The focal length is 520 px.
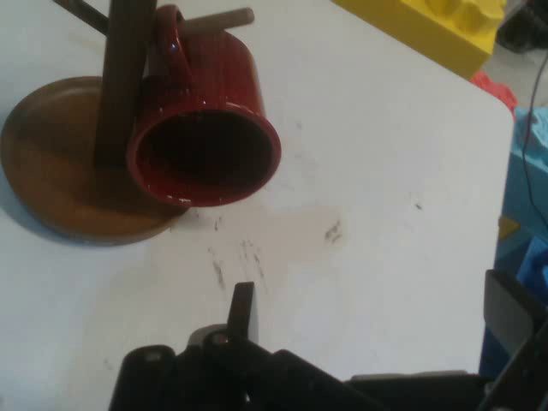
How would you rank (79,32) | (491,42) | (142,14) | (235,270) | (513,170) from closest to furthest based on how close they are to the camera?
(142,14)
(235,270)
(79,32)
(491,42)
(513,170)

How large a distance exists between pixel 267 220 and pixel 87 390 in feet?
0.611

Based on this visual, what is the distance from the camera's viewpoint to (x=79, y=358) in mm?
331

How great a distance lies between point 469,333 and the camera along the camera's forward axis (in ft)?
1.456

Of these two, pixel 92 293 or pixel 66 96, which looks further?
pixel 66 96

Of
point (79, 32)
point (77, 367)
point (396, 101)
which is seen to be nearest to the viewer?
point (77, 367)

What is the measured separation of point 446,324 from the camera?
17.33 inches

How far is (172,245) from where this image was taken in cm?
39.3

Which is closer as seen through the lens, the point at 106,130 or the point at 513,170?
the point at 106,130

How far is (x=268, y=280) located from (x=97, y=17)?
220 mm

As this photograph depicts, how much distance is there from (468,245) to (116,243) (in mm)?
323

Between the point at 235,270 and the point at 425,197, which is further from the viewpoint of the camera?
the point at 425,197

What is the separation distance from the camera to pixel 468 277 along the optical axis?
476 millimetres

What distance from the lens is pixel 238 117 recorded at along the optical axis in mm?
386

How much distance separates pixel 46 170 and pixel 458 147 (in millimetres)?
414

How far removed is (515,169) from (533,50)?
1.043 m

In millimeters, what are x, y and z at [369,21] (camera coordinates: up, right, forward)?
(318, 164, 907)

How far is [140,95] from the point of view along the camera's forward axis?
331 millimetres

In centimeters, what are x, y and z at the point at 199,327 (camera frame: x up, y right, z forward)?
(-8.7, -5.4, 36.7)

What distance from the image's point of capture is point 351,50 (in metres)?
0.595

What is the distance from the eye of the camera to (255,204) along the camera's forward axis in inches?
17.26

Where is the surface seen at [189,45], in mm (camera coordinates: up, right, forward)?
(101, -54, 332)

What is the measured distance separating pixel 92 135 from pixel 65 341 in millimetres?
158
